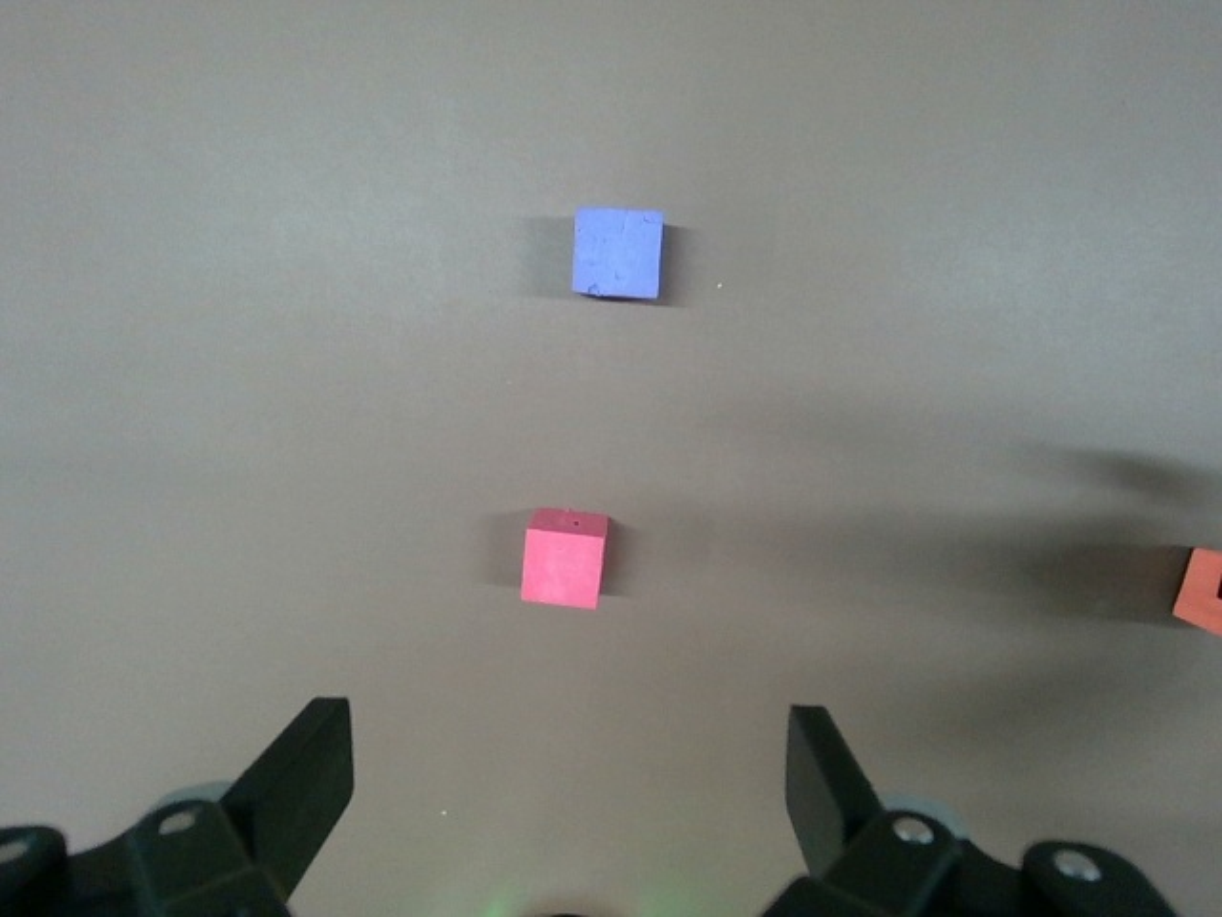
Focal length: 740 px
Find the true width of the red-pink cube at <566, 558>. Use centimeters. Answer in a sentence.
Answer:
I'd put it at 6.5cm.
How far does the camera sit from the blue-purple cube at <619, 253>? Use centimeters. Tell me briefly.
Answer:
Maybe 51.9cm.
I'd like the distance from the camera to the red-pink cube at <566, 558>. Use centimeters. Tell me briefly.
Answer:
Looks like 56.9cm.
